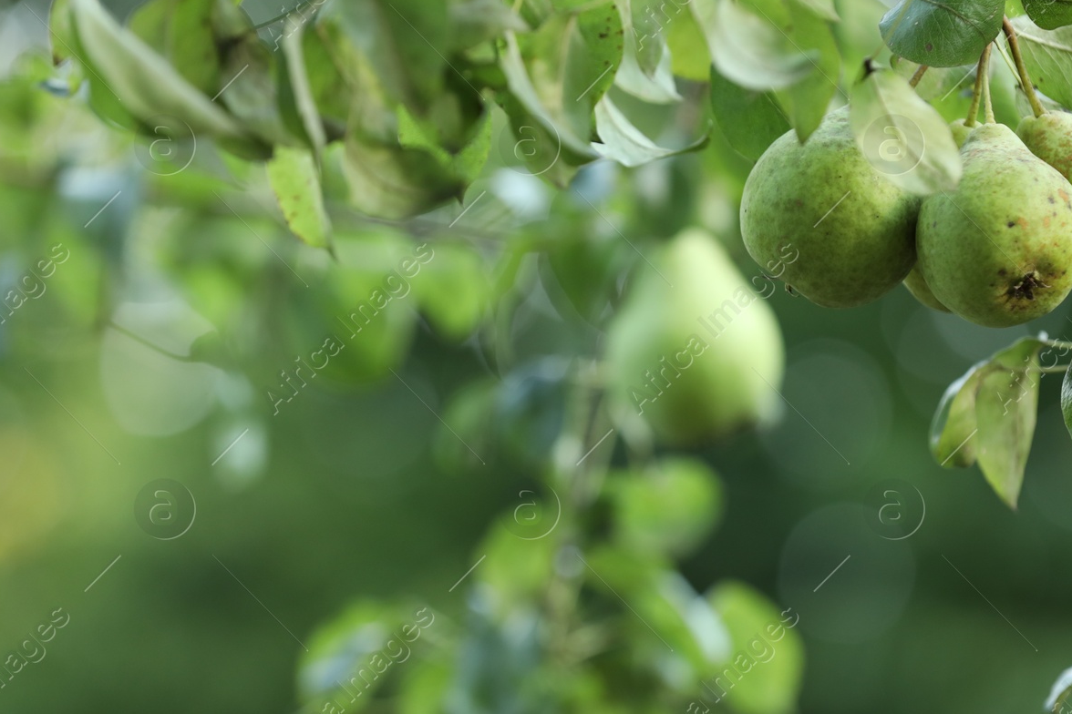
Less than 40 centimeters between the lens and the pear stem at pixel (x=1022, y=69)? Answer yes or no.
No
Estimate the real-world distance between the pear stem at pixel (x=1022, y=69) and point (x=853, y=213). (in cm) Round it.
8 centimeters
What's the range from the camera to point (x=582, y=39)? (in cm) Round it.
51 centimeters
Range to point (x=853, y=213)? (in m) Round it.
0.50 meters
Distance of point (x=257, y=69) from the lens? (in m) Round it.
0.48 meters
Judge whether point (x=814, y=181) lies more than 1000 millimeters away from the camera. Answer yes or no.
No
